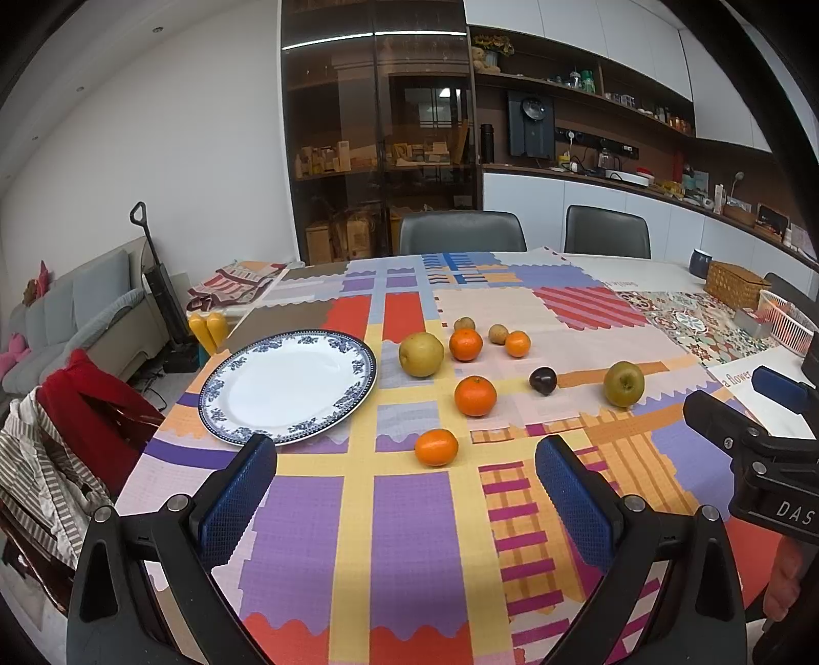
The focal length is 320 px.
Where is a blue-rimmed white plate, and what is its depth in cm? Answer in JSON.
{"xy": [288, 386], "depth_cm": 34.0}
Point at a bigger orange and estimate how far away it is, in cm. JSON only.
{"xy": [465, 342], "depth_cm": 35.5}
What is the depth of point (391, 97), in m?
1.140
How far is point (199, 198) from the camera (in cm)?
138.3
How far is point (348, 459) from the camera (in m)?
0.255
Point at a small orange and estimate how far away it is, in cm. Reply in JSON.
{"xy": [476, 396], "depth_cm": 27.8}
